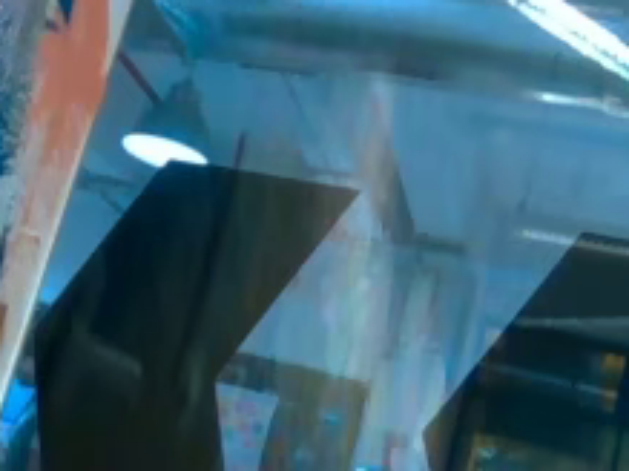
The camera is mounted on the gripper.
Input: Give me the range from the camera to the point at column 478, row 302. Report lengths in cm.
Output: 85.3 cm
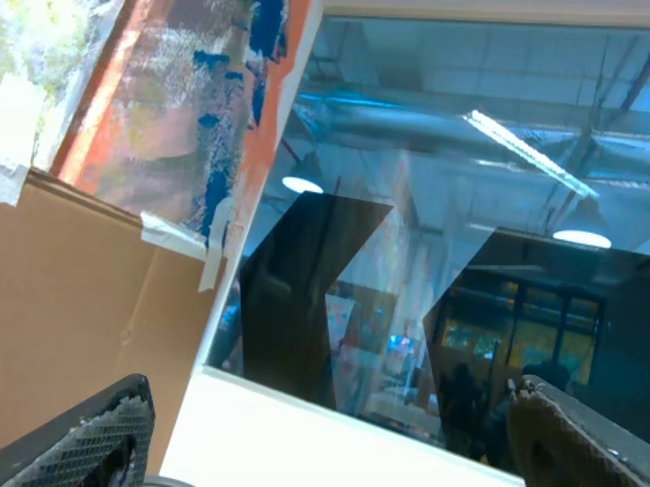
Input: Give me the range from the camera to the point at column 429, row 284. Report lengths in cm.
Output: 83.5 cm
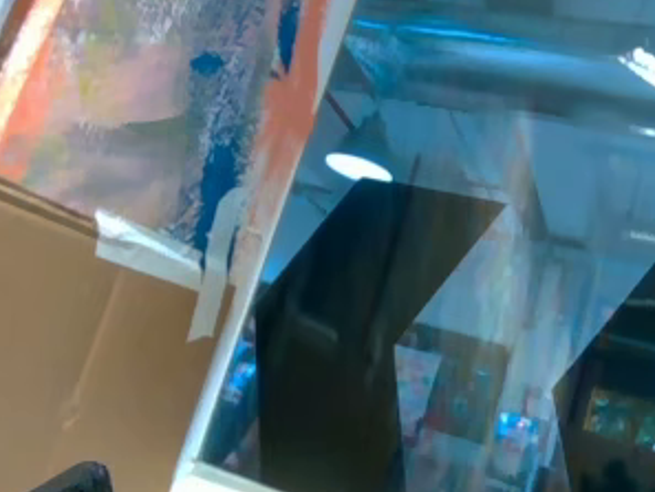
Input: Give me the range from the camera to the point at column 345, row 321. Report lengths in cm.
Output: 93.1 cm
